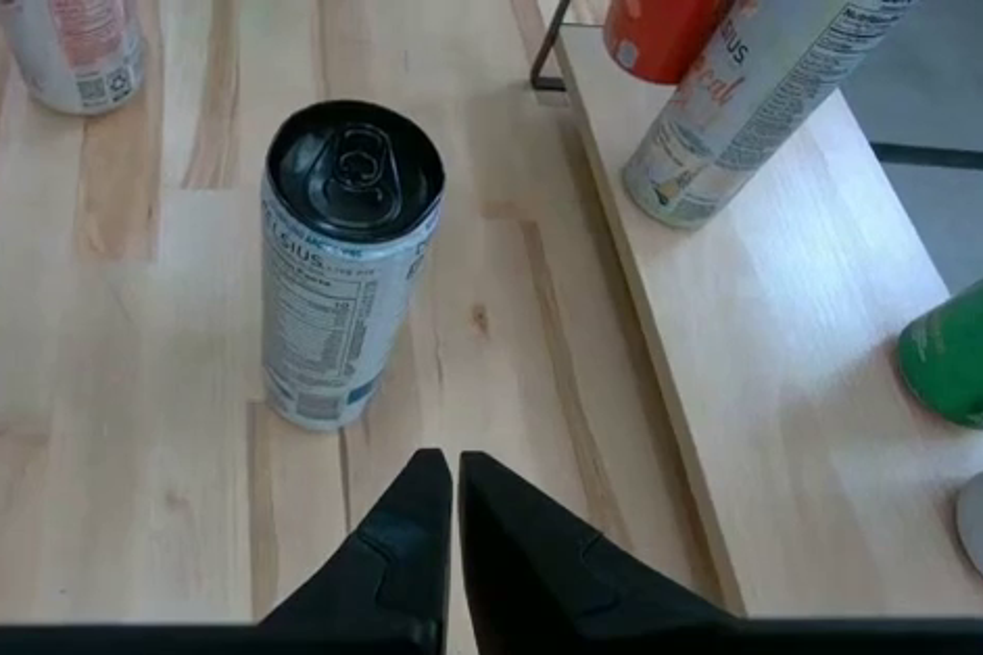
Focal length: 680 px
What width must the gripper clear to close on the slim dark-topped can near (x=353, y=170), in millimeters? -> 50
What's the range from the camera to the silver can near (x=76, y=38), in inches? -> 13.4
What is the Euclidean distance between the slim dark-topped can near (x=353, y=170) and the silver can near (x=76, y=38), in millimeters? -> 230
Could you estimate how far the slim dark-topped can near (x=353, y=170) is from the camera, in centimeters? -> 20.6
